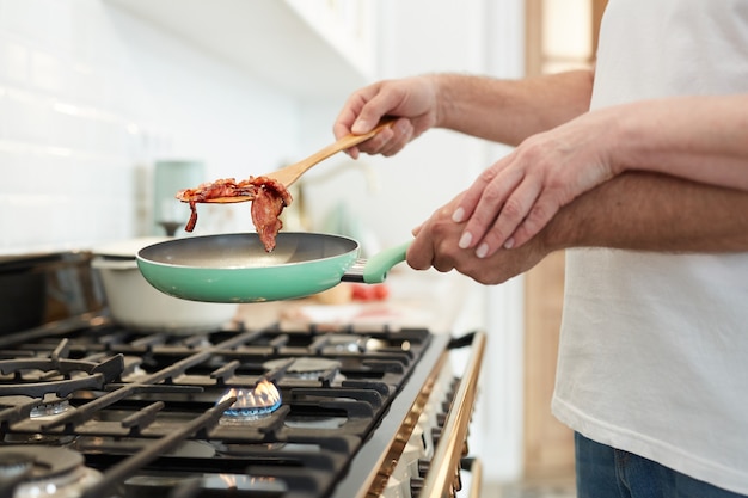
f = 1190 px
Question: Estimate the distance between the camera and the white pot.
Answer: Estimated at 5.3 feet.

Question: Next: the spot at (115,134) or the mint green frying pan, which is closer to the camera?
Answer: The closer one is the mint green frying pan.

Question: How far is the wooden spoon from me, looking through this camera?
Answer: Depth: 4.4 feet.

